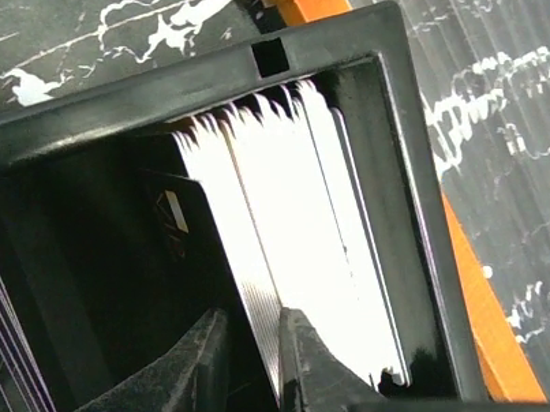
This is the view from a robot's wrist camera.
What's the depth to point 337,369? No need to be exact.
10 centimetres

What's the depth to point 18,388? No need to be exact.
17 centimetres

What's the depth to point 422,255? No need to be exact.
15 centimetres

